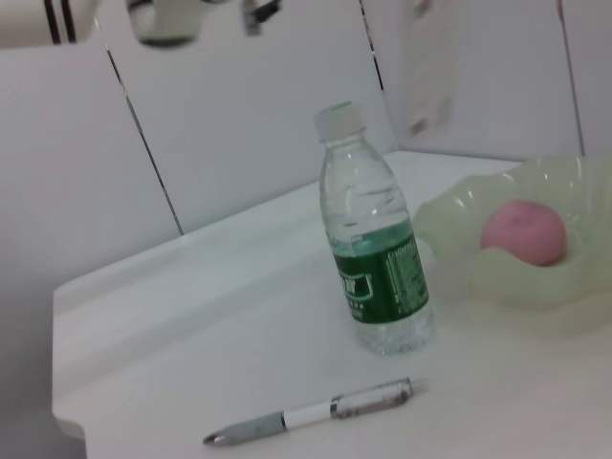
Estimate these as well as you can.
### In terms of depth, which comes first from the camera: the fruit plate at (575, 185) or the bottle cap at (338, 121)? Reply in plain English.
The nearer to the camera, of the fruit plate at (575, 185) and the bottle cap at (338, 121), is the bottle cap.

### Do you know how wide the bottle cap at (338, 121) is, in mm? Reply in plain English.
The bottle cap at (338, 121) has a width of 29 mm.

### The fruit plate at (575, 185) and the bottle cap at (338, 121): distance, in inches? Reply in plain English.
Between the fruit plate at (575, 185) and the bottle cap at (338, 121), the distance is 10.9 in.

